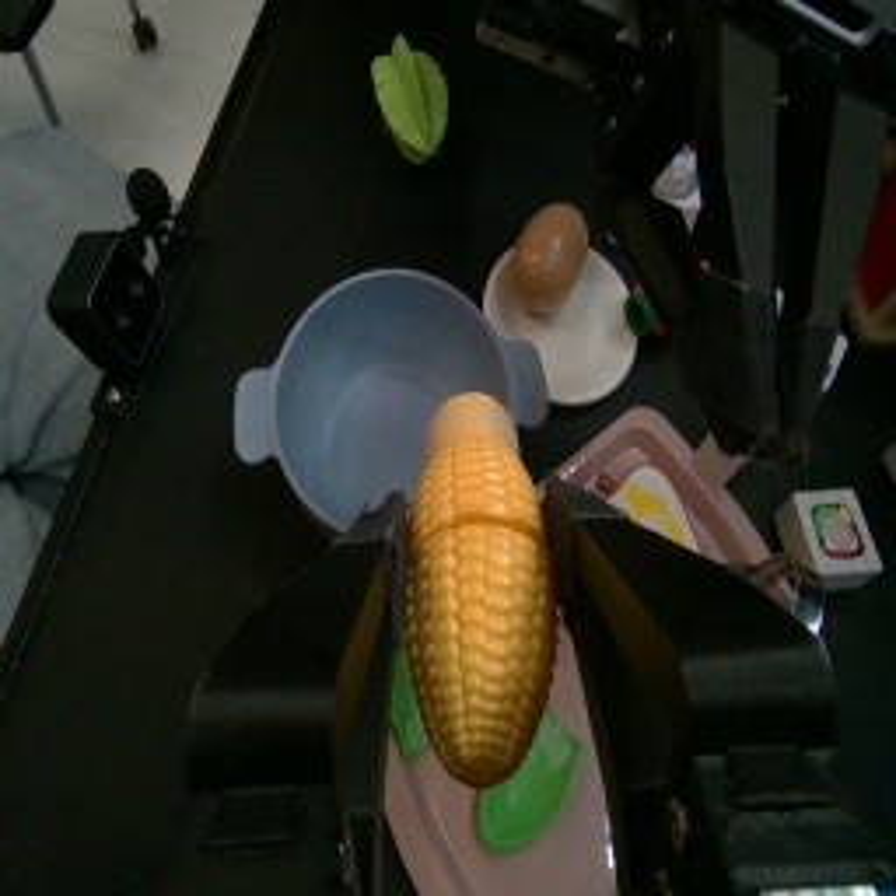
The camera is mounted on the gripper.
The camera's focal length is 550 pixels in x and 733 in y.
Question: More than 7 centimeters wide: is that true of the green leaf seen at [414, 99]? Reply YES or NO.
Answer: NO

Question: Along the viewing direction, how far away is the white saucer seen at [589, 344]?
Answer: 35 centimeters, roughly.

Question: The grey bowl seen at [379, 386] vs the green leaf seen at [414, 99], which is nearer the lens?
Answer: That would be the grey bowl.

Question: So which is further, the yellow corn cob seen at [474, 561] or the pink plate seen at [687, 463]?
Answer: The pink plate, it's more distant.

